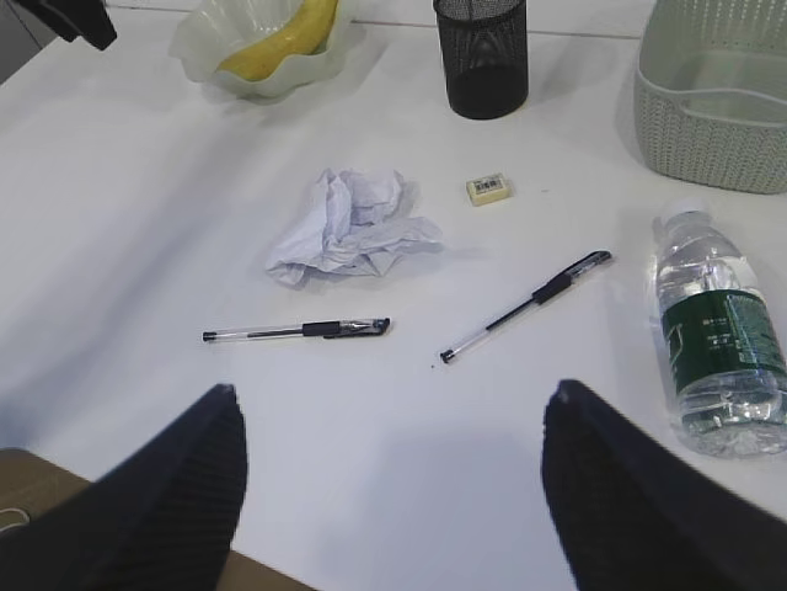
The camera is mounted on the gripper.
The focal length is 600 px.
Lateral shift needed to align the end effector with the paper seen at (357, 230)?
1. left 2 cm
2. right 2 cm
1. left 2 cm
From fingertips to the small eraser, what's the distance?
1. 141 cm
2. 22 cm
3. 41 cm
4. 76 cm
3. 41 cm
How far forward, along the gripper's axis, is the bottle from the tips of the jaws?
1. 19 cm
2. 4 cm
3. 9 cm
1. 19 cm
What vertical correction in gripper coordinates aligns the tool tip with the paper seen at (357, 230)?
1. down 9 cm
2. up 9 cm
1. down 9 cm
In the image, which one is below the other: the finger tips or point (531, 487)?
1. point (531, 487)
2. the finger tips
1. point (531, 487)
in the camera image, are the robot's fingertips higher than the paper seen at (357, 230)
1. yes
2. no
2. no
